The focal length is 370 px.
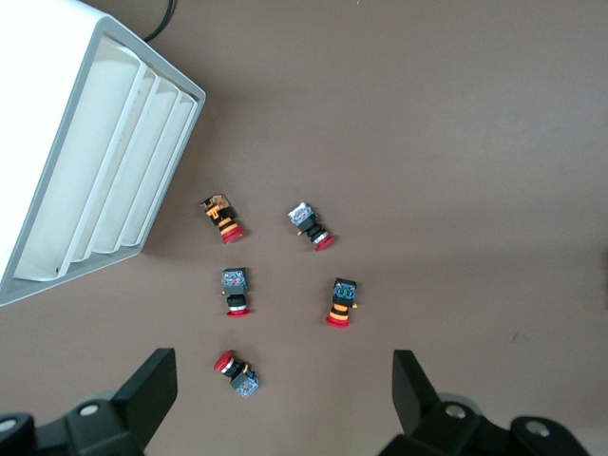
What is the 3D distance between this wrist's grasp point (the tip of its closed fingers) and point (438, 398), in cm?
7.2

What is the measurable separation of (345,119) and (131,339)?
1.707 ft

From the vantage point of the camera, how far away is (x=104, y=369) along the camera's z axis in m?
0.646

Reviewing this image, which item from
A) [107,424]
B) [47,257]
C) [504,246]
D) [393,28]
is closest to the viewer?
[107,424]

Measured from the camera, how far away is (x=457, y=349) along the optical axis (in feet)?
2.049

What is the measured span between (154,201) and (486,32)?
1.900ft

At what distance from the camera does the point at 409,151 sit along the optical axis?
1.918 feet

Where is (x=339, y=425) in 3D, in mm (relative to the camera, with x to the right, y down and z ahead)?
(58, 342, 648)

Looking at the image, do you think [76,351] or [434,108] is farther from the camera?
[76,351]

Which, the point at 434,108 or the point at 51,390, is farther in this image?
the point at 51,390

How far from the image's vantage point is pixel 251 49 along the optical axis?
0.570 meters

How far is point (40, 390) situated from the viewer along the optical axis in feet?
2.146

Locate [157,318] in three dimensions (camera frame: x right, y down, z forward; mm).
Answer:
(-258, 149, 631)

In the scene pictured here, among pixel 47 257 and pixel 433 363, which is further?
pixel 433 363

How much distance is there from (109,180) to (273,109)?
0.267 metres

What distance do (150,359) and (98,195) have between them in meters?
0.357

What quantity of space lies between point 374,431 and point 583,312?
41.0 centimetres

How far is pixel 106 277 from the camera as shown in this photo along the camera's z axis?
2.047 feet

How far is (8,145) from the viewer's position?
0.326 m

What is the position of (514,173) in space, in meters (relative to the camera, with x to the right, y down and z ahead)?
(0.332, -0.094, 0.585)

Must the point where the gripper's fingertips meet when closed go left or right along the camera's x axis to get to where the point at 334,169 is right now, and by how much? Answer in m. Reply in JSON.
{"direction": "right", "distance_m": 0.055}

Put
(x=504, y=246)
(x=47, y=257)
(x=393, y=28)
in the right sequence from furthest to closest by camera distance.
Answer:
(x=504, y=246), (x=393, y=28), (x=47, y=257)

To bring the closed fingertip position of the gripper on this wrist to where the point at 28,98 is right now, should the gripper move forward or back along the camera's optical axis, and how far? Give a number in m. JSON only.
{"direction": "forward", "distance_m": 0.155}

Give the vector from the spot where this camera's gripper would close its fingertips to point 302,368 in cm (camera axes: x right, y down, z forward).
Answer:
(0.3, 17.3, 47.2)

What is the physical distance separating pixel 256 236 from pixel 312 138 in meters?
0.182

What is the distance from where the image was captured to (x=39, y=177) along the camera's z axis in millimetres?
329

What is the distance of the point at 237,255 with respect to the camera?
24.13 inches
